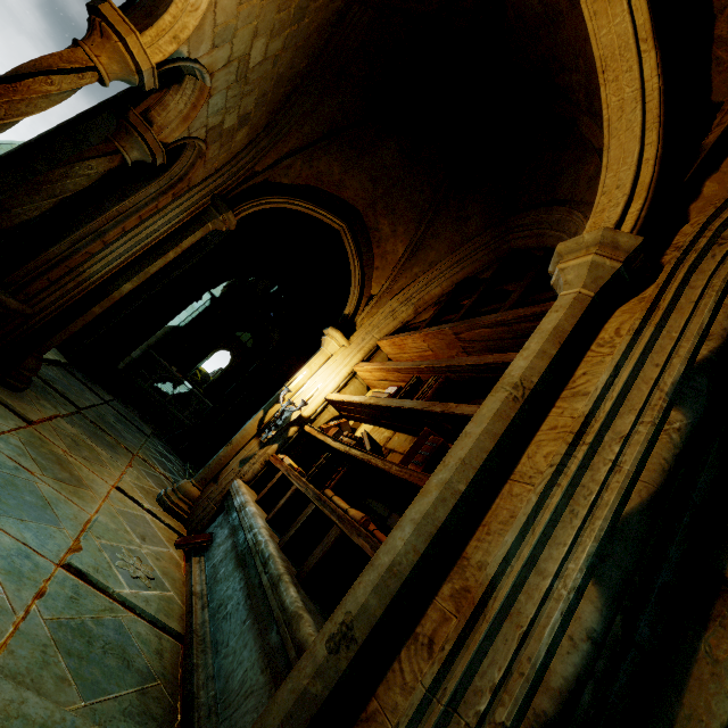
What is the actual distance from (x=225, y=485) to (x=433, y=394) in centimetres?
303

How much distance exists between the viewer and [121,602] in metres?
2.41

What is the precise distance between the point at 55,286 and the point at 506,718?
5.06 metres

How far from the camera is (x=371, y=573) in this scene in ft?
4.49

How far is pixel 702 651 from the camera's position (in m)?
1.23

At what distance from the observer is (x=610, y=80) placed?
2.25 metres

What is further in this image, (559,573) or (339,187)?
(339,187)

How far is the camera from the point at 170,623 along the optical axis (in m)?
2.57

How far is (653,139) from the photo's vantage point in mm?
2068

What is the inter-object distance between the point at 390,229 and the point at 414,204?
520mm

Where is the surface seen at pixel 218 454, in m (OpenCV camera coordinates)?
(-1.92, 1.20, 4.82)

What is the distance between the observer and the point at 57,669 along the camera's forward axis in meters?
1.70

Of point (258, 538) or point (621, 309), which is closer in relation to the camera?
point (621, 309)

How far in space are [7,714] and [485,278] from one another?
17.7 ft

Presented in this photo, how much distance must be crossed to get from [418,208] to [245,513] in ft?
15.9

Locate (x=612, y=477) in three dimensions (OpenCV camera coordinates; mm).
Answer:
(938, 427, 1373)

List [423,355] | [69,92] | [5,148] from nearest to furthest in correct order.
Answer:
1. [69,92]
2. [423,355]
3. [5,148]

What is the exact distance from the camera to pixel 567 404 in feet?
5.32

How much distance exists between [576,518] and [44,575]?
2838 millimetres

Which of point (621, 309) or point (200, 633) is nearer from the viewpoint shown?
point (621, 309)

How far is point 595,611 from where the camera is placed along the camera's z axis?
3.83ft

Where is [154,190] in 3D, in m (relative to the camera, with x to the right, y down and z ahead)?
(-2.35, -1.94, 4.07)

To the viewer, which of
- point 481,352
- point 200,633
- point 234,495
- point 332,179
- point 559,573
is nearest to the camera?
point 559,573
